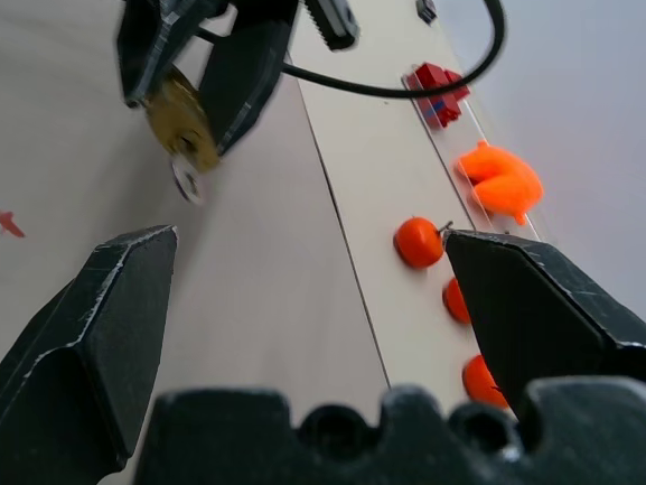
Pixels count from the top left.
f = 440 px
The scene depth at the brass padlock at (174,110) is 0.107 meters.
The width of the brass padlock at (174,110) is 0.014 meters.
The overall length of the brass padlock at (174,110) works out to 0.024 meters.
